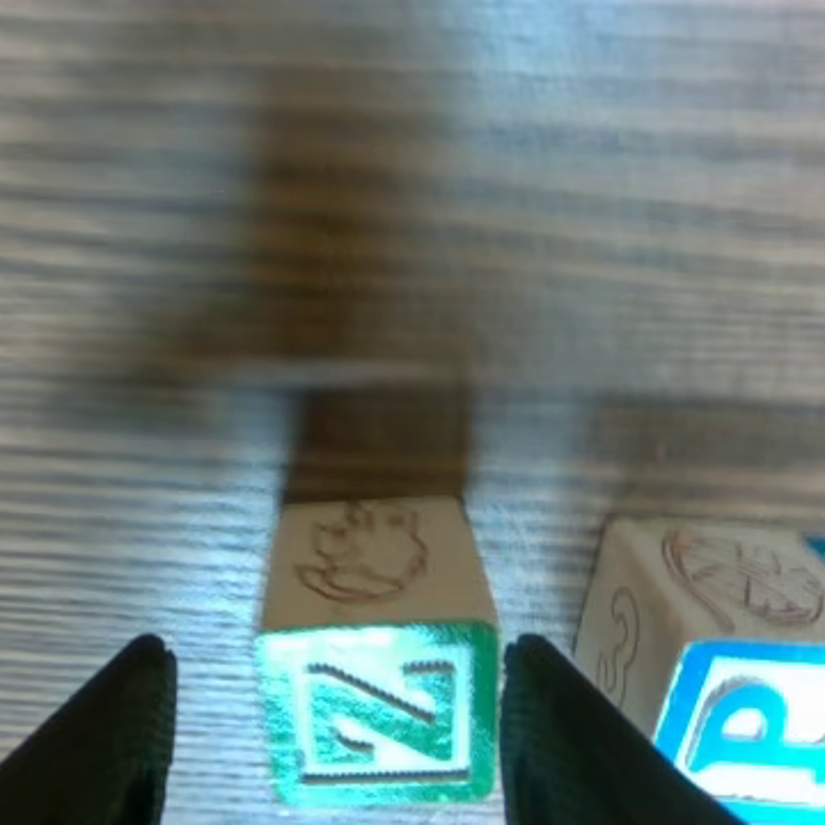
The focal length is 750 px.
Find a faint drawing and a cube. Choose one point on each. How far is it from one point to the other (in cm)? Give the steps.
Faint drawing: pixel (367, 546), depth ~ 10.4 cm
Cube: pixel (379, 622), depth ~ 8.7 cm
Gap across the image ~ 0.6 cm
Depth gap = 10.4 - 8.7 = 1.7 cm
Straight-line distance = sqrt(gap across the image**2 + depth gap**2) = sqrt(0.6**2 + 1.7**2) = 1.8 cm
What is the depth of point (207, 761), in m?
0.139
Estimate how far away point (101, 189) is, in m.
0.101
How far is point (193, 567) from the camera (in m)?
0.123
